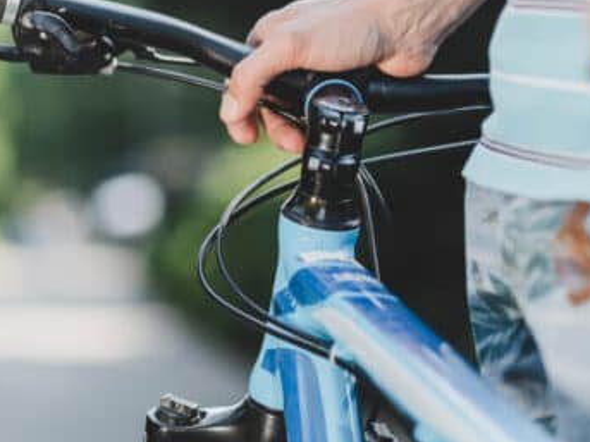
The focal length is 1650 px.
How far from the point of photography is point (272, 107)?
5.02ft

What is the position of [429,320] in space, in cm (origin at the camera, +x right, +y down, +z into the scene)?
(65, 48, 800)

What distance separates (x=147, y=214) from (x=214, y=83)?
133 ft

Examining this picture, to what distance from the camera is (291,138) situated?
5.18ft

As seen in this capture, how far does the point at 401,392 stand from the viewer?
44.3 inches

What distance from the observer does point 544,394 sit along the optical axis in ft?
4.02

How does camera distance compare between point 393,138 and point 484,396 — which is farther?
point 393,138

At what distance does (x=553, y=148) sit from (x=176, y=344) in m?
16.4

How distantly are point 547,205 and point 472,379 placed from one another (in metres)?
0.13

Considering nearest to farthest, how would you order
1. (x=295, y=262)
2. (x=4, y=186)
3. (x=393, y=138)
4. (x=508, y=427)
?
(x=508, y=427), (x=295, y=262), (x=393, y=138), (x=4, y=186)

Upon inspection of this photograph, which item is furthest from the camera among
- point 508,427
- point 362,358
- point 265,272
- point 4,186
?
point 4,186

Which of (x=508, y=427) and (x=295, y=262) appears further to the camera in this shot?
(x=295, y=262)

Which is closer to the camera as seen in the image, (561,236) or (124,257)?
(561,236)

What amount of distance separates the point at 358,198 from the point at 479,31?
222 inches

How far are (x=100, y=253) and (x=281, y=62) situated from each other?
5209 centimetres

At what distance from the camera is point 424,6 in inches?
61.6

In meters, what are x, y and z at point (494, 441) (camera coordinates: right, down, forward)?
(0.12, 0.13, 1.01)

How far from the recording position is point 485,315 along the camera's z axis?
1.26 meters

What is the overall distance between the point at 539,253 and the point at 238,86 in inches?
17.0

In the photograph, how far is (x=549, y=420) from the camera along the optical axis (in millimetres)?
1208

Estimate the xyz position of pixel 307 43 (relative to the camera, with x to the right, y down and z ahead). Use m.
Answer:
(0.01, -0.16, 1.47)

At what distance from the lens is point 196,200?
72.6ft

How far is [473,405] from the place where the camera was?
3.43 ft
